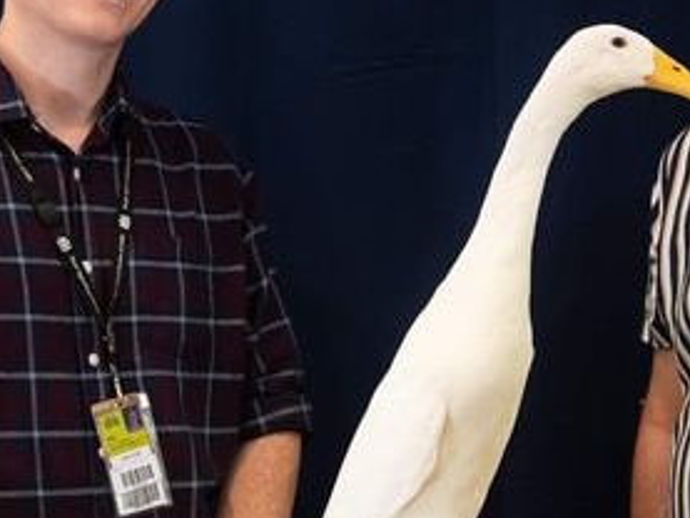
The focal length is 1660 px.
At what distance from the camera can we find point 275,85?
7.33ft

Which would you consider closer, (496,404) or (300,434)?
(496,404)

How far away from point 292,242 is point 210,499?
54cm

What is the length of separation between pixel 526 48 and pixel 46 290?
0.81 meters

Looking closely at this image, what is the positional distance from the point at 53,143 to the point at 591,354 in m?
0.84

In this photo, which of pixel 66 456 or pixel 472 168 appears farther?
pixel 472 168

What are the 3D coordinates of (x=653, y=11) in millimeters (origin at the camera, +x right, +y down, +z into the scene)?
(413, -332, 2206)

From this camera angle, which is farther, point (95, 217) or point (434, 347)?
point (95, 217)

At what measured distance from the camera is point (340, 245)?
2.25 metres

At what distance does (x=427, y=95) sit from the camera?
2.24 m

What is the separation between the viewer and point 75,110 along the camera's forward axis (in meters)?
1.75

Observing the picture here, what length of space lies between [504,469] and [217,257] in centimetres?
61

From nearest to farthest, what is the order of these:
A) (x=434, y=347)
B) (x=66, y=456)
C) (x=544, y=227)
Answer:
(x=434, y=347) → (x=66, y=456) → (x=544, y=227)

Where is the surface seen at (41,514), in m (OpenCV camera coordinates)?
(-0.30, 0.25, 1.66)

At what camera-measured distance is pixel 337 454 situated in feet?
7.36

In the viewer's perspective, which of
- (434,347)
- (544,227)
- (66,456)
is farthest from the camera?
(544,227)

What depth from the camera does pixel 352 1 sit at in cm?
222

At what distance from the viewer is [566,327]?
7.32ft

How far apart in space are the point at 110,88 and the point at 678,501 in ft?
2.46

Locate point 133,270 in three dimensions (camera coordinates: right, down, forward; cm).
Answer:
(-22, 1, 173)

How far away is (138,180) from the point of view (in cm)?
178

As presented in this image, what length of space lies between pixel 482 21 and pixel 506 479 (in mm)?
616

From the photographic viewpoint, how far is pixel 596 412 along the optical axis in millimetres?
2225
